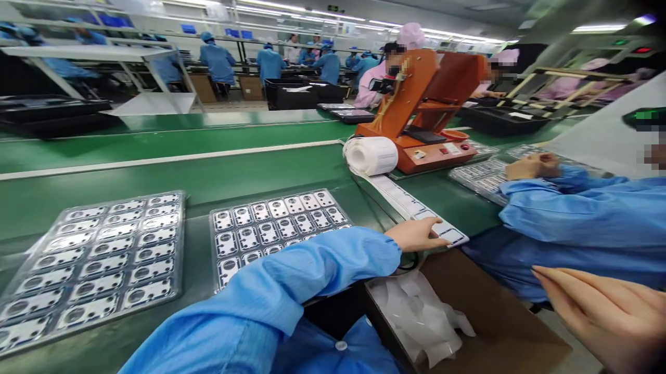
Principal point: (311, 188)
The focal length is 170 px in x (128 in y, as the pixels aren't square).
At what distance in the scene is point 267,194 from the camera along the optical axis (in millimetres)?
477

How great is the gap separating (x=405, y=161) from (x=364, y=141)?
168 millimetres

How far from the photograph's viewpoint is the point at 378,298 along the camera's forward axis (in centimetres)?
66.0

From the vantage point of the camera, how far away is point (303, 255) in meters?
0.249

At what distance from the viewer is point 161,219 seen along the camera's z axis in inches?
15.05

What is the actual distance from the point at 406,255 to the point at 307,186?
354mm

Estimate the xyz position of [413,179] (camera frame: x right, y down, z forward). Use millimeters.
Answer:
(373, -44, 605)

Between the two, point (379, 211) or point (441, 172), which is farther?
point (441, 172)

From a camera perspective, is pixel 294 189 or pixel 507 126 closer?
pixel 294 189

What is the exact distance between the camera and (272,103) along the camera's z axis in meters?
1.987

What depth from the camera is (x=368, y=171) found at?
0.543 metres

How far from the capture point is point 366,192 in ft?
1.740

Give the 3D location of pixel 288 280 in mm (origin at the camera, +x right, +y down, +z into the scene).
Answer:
(-31, 160, 215)

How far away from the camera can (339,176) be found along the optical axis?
0.600 metres

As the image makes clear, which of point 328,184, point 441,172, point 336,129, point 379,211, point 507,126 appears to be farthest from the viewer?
point 507,126

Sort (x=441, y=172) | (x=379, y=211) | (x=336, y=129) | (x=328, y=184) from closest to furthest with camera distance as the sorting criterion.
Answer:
(x=379, y=211), (x=328, y=184), (x=441, y=172), (x=336, y=129)

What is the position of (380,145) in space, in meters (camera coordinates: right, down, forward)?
(0.212, -0.175, 0.510)

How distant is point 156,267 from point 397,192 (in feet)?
2.049

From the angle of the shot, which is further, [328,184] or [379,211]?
[328,184]

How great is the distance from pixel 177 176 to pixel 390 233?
865 millimetres

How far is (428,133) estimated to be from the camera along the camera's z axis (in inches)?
24.98

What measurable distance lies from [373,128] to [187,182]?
839mm

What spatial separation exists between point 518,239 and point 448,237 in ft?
1.401
